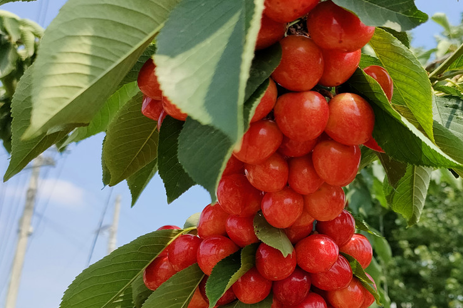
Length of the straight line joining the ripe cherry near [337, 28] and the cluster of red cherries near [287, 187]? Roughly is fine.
7 cm
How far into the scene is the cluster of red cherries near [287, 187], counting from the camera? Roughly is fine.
29 cm
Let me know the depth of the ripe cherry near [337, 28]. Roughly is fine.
26 cm
